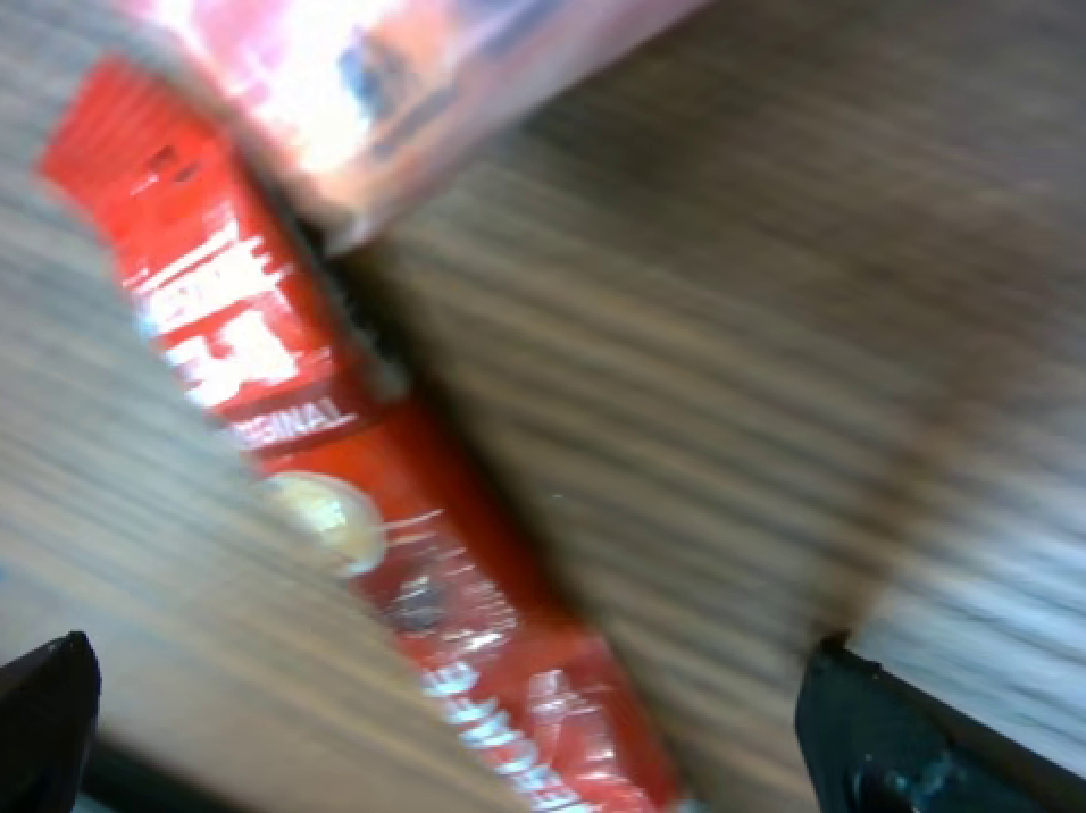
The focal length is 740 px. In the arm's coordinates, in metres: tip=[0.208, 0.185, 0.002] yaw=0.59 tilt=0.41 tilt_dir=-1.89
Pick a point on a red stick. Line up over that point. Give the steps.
Red stick: at (344, 512)
Spot straight below the gripper: (458, 650)
Error right in the image ≈ -0.015 m
Error up in the image ≈ 0.021 m
Image right, in the arm's axes = (cos(yaw), sin(yaw)) = (cos(0.59), sin(0.59)) = (0.831, 0.556)
Image up, in the arm's axes = (-sin(yaw), cos(yaw)) = (-0.556, 0.831)
Move = error right * image right + error up * image up = -0.015 * (0.831, 0.556) + 0.021 * (-0.556, 0.831) = (-0.024, 0.009) m
Goal = tip + move = (0.208, 0.185) + (-0.024, 0.009) = (0.184, 0.194) m
Length of the move = sqrt((-0.024)^2 + 0.009^2) = 0.026 m
Lined up already (within 0.02 m)? 0.026 >= 0.02, so no
